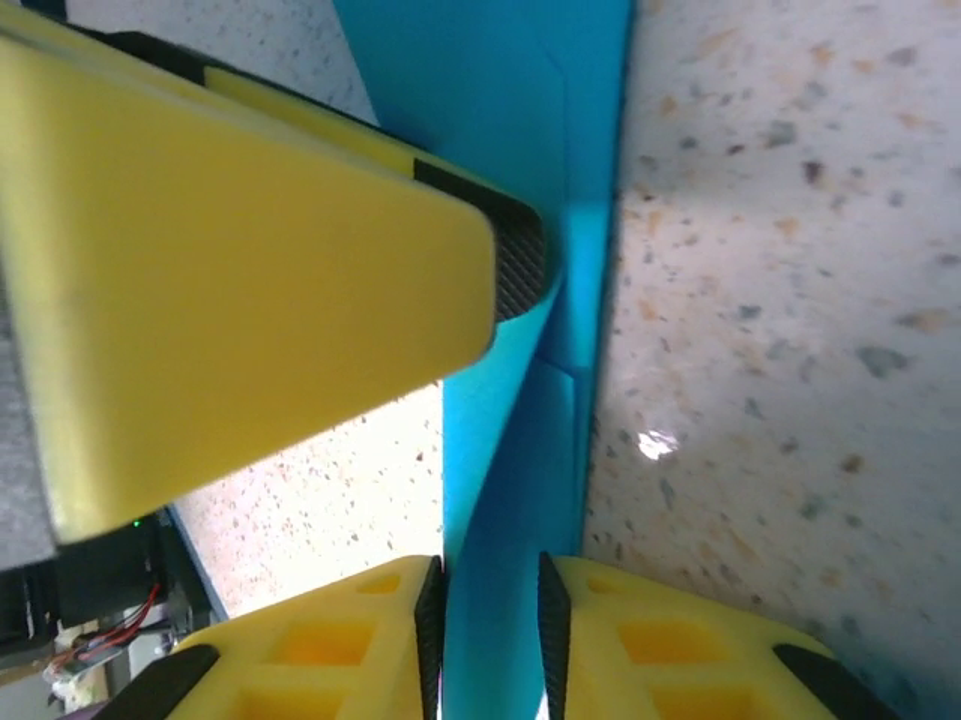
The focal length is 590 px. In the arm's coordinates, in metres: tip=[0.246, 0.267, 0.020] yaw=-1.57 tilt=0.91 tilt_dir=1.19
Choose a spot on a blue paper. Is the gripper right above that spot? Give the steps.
Blue paper: pixel (505, 86)
Where the gripper would land: (542, 561)
Offset right in the picture: about -0.009 m
Offset up in the picture: about 0.078 m
Picture right, in the arm's axes = (cos(yaw), sin(yaw)) = (cos(-1.57), sin(-1.57)) = (0.001, -1.000)
Picture up, in the arm's axes = (-sin(yaw), cos(yaw)) = (1.000, 0.001)
Move = offset right * picture right + offset up * picture up = -0.009 * (0.001, -1.000) + 0.078 * (1.000, 0.001) = (0.078, 0.009) m
Goal = tip + move = (0.246, 0.267) + (0.078, 0.009) = (0.324, 0.276) m
Distance to move = sqrt(0.078^2 + 0.009^2) = 0.079 m
Lined up (within 0.02 m)? 0.079 >= 0.02, so no
